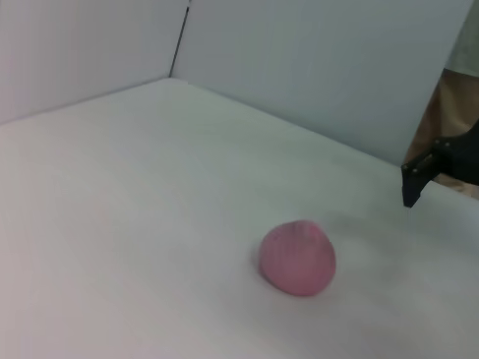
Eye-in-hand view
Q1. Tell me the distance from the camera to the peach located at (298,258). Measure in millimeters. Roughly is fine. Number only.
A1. 473

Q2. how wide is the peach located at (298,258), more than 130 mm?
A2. no

